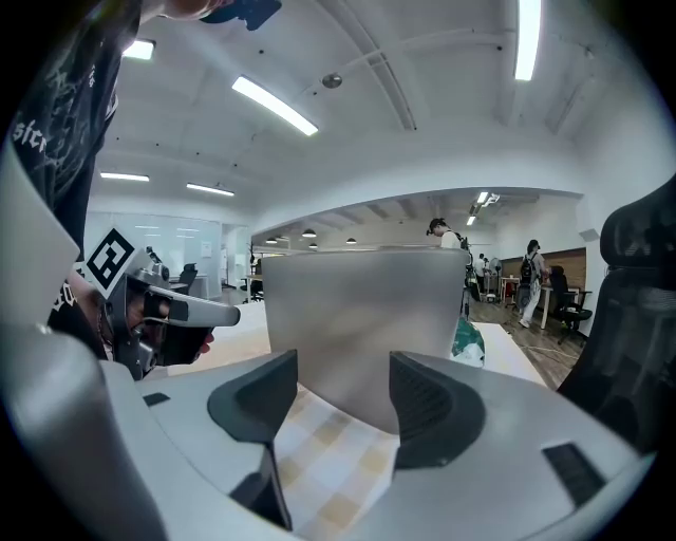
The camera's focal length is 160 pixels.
Which is nearer to us in this shot, the plain grey wall at <363, 316> or the spot at <437, 170>?
A) the plain grey wall at <363, 316>
B) the spot at <437, 170>
-> A
Could you tell me how far apart the spot at <455, 313> and the plain grey wall at <363, 316> really are?
A) 4.4 centimeters
B) 27.9 centimeters
C) 8.2 centimeters
D) 15.1 centimeters
-> C
Am I right that the spot at <387, 352> is closer to the camera than the spot at <354, 405>, or not?
A) No
B) Yes
-> B
Could you check if the spot at <368, 185> is closer to the camera than 500 centimeters?
A) Yes
B) No
-> A
How far is the spot at <455, 313> from me, looking through this camera?
A) 11.8 centimeters
B) 19.1 centimeters
C) 7.3 centimeters
-> A
